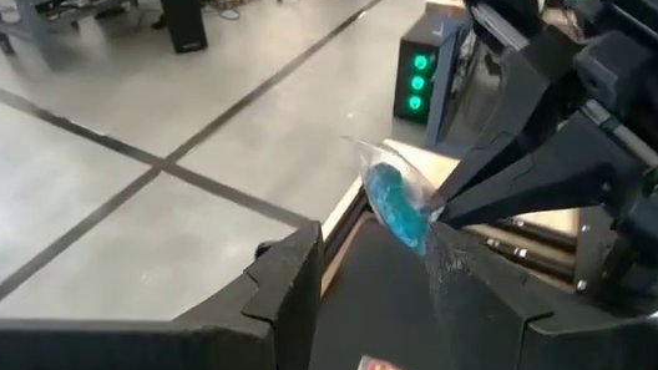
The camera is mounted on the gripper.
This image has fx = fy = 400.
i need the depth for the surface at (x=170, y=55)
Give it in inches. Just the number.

120.5

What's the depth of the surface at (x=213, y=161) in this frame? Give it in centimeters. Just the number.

211.8

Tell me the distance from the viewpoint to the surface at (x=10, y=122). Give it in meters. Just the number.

2.426

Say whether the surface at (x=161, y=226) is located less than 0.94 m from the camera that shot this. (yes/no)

No.

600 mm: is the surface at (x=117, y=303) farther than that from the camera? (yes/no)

Yes.

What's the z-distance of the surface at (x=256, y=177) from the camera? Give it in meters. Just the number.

2.017

